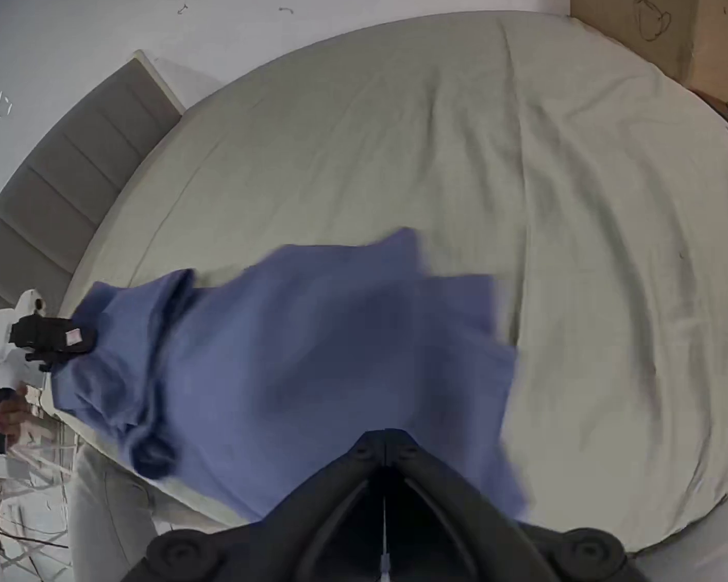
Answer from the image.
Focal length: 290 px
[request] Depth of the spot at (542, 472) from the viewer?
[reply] 11.2 cm
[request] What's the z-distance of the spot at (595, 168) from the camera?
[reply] 18.7 cm
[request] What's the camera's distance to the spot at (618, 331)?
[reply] 12.9 cm
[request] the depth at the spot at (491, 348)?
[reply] 14.9 cm
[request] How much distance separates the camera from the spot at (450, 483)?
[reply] 6.3 cm
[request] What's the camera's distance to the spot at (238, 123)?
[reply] 48.4 cm
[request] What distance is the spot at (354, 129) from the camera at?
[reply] 31.4 cm
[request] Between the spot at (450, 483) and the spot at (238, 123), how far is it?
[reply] 62.7 cm
